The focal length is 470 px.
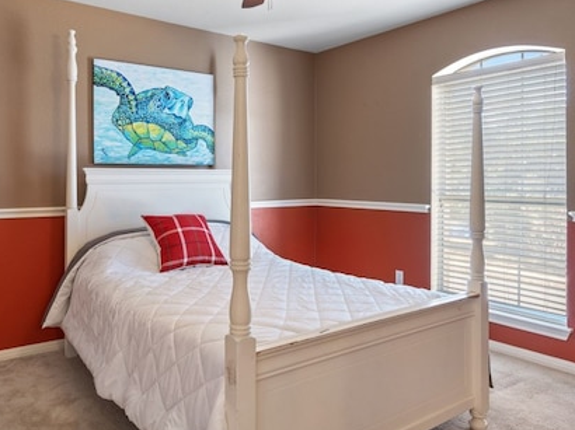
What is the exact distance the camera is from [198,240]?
303 centimetres

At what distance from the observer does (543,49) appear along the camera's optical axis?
10.2ft

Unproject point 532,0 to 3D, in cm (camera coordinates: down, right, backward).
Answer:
(-140, 157, -311)

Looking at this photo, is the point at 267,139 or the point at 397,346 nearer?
the point at 397,346

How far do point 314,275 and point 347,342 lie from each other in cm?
104

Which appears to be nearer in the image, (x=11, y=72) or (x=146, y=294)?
(x=146, y=294)

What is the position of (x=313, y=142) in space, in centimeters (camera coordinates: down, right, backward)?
(-74, 24, -469)

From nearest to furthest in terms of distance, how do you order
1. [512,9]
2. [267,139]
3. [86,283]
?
1. [86,283]
2. [512,9]
3. [267,139]

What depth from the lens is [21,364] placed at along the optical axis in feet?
9.51

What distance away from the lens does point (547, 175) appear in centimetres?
317

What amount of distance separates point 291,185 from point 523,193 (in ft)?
6.48

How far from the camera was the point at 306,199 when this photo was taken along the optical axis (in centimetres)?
467

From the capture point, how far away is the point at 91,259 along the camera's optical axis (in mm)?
2877

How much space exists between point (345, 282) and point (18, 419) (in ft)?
5.88

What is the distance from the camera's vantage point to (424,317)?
211cm

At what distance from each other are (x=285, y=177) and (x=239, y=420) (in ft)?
10.3

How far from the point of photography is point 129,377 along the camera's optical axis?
6.69 ft

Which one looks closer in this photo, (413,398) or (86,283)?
(413,398)

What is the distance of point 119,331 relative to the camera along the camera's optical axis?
216 cm

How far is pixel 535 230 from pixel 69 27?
3458 mm

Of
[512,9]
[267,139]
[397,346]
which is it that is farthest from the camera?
[267,139]

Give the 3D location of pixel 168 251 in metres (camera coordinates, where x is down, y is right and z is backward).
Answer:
(0.22, -0.75, -2.90)

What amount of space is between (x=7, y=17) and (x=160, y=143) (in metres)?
1.33
